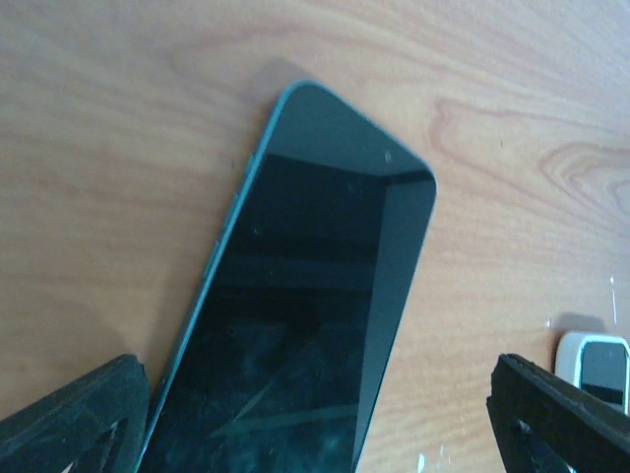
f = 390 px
Prompt: How far forward until the jaws are level with the phone seen at (x=270, y=386)? Give it in centimeters. Digits only.
Response: 1.4

Prompt: Tell me whether the phone seen at (x=270, y=386) is left or right of the end effector.
Response: left

